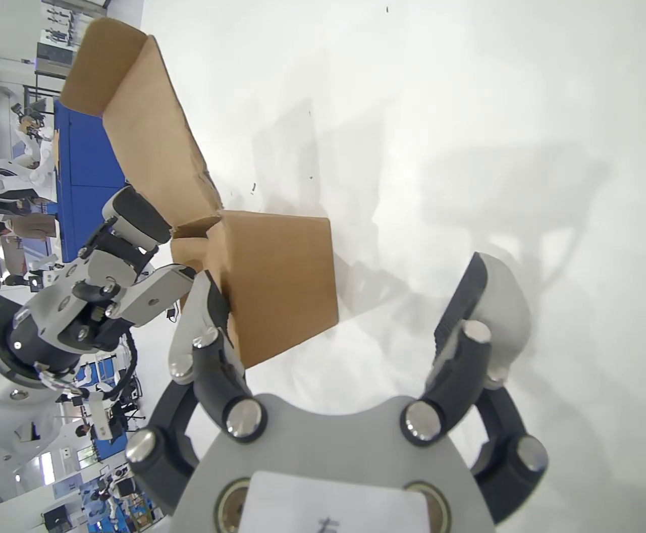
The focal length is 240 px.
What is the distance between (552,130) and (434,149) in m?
0.048

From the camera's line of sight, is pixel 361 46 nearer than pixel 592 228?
No

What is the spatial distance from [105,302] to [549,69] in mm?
264

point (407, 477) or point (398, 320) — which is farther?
point (398, 320)

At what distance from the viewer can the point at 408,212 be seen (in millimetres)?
140

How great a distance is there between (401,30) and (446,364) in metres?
0.172

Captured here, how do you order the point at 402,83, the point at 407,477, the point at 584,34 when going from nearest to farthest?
the point at 407,477 → the point at 584,34 → the point at 402,83

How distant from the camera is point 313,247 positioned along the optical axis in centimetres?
15.9

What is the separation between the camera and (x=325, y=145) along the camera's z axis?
0.172 metres

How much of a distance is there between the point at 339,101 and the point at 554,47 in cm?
11.3

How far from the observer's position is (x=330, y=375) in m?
0.190

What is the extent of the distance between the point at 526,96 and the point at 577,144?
3.0 cm

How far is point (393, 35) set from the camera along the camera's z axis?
13.6cm

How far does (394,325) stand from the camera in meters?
0.152

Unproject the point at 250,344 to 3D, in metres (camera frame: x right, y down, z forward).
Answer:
(-0.043, 0.045, 0.121)

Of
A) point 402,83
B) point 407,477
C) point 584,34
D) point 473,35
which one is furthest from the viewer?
point 402,83

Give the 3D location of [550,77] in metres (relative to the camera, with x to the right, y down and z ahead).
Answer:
(0.090, -0.075, 0.097)

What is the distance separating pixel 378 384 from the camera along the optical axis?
0.537ft

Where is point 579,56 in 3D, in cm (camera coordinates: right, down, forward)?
(9.8, -8.1, 9.0)

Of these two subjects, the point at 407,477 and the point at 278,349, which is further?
the point at 278,349

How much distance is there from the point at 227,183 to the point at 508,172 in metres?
0.249

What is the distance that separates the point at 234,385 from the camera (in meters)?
0.068

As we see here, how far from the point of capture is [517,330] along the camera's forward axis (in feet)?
0.249
